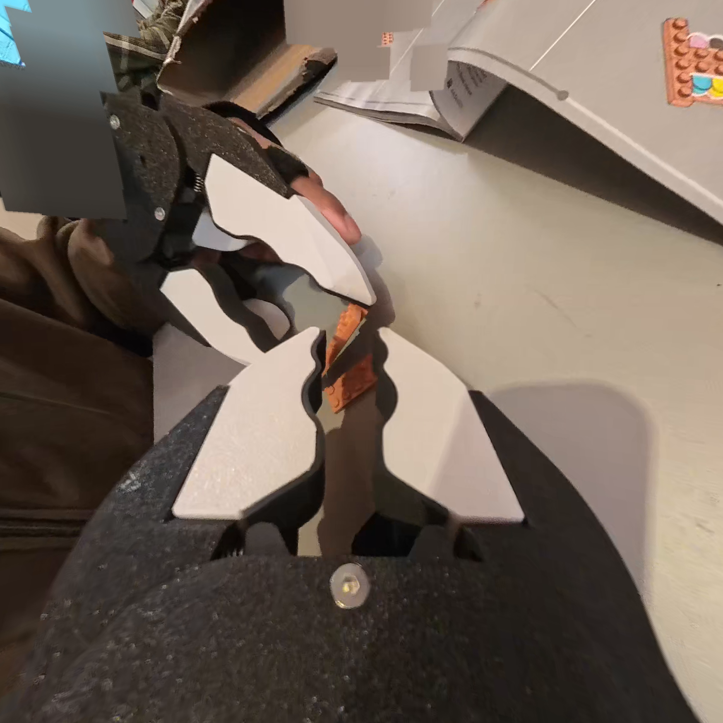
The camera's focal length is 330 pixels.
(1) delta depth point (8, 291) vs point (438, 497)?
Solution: Roughly 21.9 cm
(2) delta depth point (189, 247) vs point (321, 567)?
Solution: Roughly 11.9 cm
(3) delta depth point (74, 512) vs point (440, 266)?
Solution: Roughly 5.6 cm
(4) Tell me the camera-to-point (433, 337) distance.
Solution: Roughly 15.9 cm
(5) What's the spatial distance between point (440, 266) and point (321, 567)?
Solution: Roughly 14.8 cm
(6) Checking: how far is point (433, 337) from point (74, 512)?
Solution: Roughly 26.5 cm
